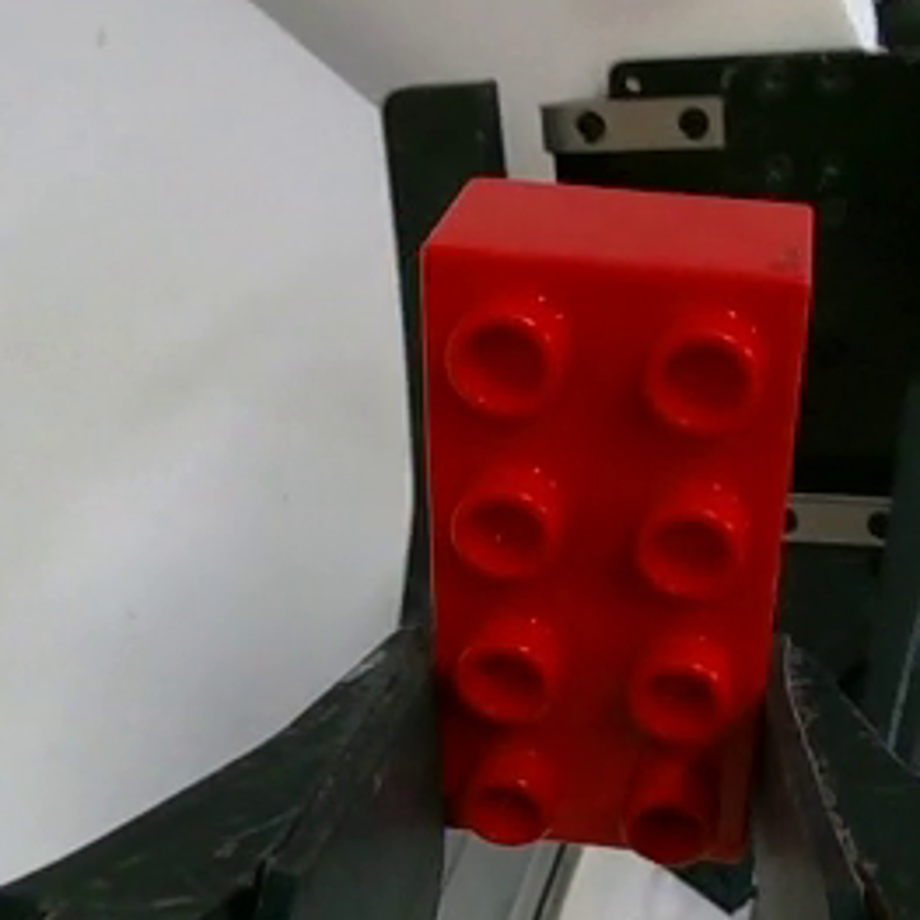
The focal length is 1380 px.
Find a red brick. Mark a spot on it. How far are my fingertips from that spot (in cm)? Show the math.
Where the fingertips would meet: pixel (598, 673), depth: about 14.9 cm
Red brick: pixel (613, 508), depth: about 11.9 cm
Forward = object depth - fingertip depth = 11.9 - 14.9 = -3.0 cm
Right of the fingertips: about 0.3 cm
Down from the fingertips: about -1.8 cm
Total distance = sqrt(forward^2 + right^2 + down^2) = sqrt((-3.0)^2 + 0.3^2 + (-1.8)^2) = 3.5 cm
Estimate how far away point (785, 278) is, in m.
0.108
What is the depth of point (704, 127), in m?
0.246
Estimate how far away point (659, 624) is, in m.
0.126
